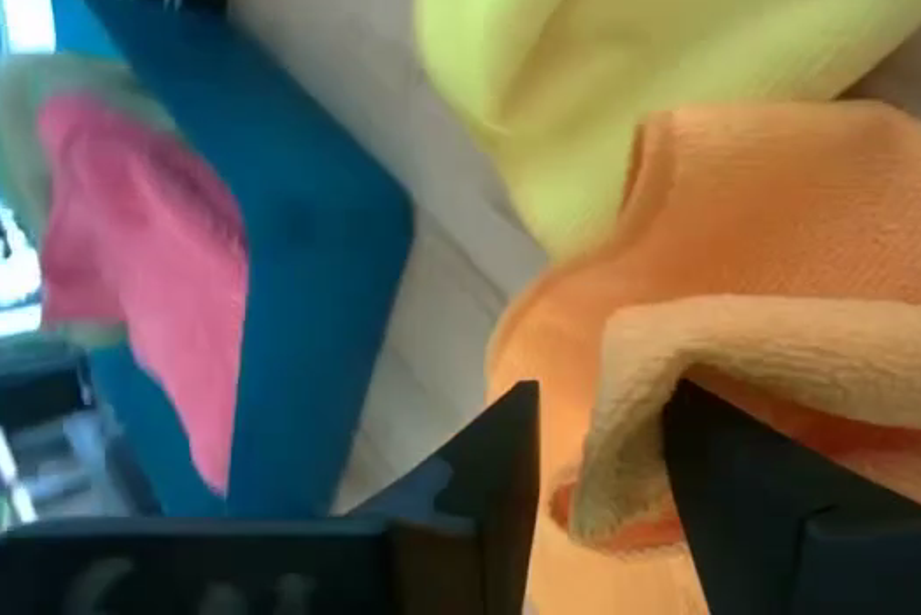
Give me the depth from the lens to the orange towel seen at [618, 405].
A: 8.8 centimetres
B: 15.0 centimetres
A
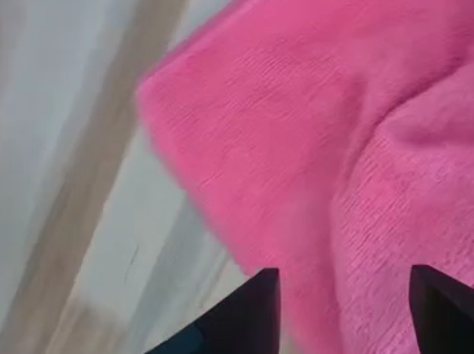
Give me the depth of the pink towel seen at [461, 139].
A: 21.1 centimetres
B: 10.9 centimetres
A
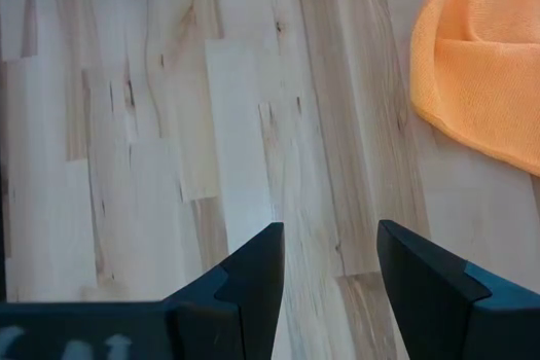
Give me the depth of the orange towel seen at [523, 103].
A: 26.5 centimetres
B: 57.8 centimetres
A
